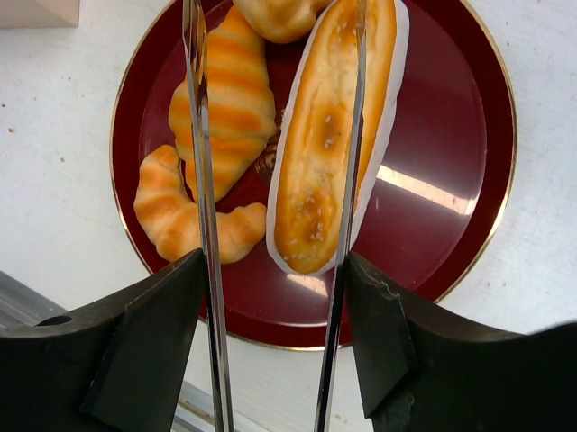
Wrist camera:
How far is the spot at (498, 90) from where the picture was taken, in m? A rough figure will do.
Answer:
0.24 m
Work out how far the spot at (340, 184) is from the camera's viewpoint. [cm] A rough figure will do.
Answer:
24 cm
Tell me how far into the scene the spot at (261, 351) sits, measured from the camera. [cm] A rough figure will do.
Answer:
30 cm
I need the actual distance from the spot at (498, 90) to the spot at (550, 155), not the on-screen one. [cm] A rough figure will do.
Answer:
6 cm
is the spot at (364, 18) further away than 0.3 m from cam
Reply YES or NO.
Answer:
NO
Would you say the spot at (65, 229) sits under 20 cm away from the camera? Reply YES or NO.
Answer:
NO
